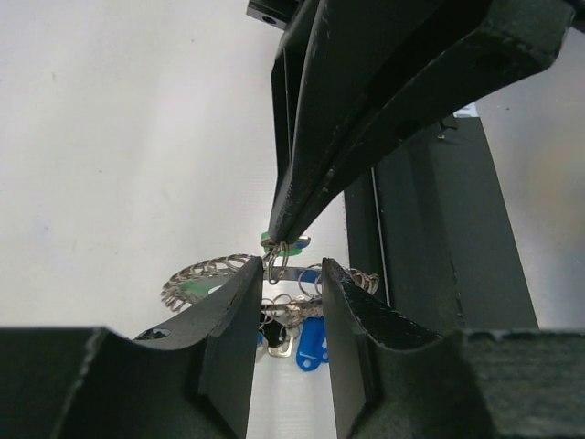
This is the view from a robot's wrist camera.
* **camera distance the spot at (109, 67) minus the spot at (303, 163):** 314 millimeters
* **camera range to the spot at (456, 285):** 332 millimeters
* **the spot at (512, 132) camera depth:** 406 millimeters
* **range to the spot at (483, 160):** 389 millimeters
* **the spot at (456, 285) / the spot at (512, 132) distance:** 204 millimeters
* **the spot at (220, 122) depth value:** 410 millimeters
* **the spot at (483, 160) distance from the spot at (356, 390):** 381 millimeters
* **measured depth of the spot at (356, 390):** 78 millimeters
